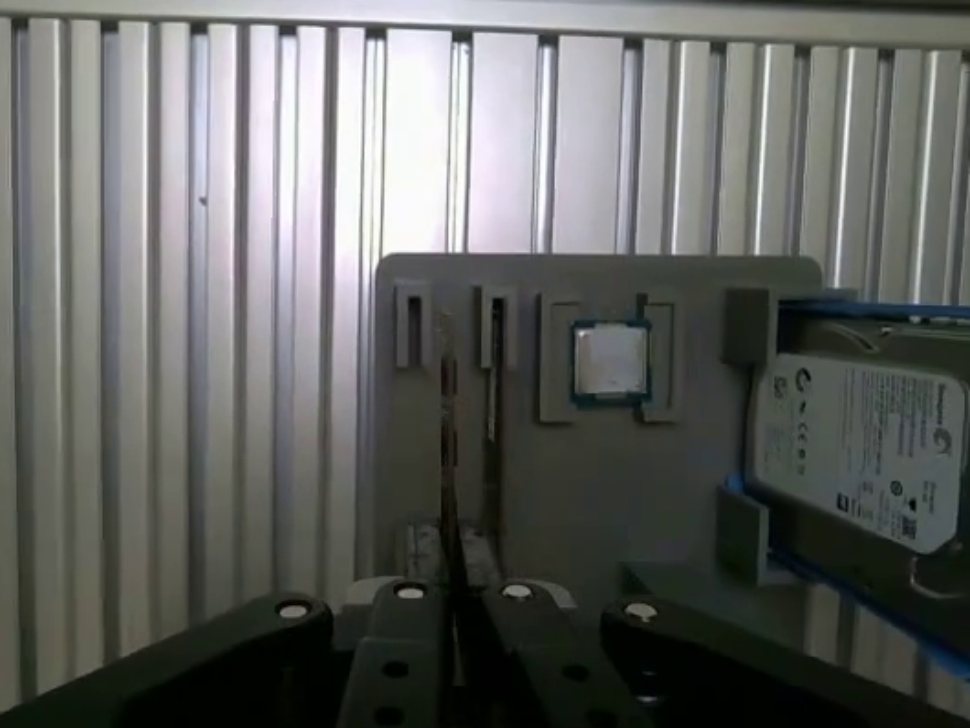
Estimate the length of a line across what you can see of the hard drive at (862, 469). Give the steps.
True size ~ 10.4 cm
Edge pixels: (862, 304), (862, 599)
Size in the image = 599 - 304 = 295 px
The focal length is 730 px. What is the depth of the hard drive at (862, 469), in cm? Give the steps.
Distance from the camera = focal length * true size / size in the image = 730 * 10.4 / 295 = 25.7 cm
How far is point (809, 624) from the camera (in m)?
0.345
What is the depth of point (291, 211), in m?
0.326
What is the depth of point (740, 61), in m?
0.325
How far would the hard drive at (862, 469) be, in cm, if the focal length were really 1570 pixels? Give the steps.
Distance from the camera = focal length * true size / size in the image = 1570 * 10.4 / 295 = 55.3 cm
